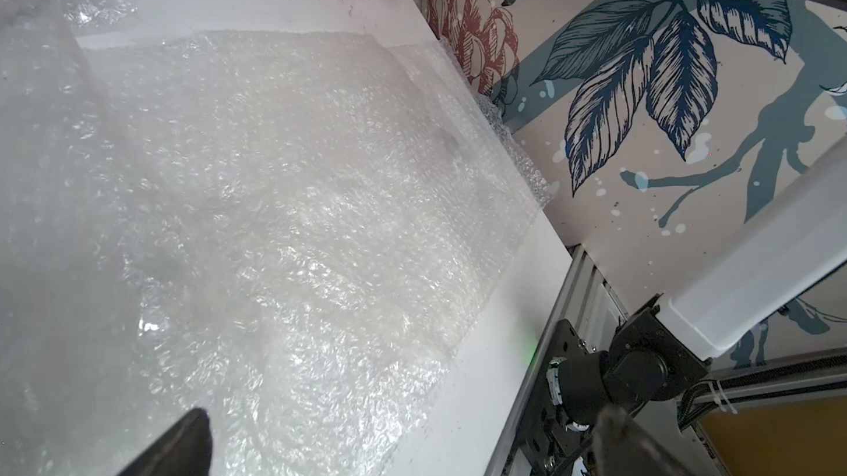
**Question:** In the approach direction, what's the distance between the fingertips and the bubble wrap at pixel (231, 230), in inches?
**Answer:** about 6.5in

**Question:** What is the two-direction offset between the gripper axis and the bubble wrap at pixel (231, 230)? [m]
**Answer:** left by 0.114m, down by 0.047m

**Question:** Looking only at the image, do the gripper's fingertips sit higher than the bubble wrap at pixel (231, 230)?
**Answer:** no

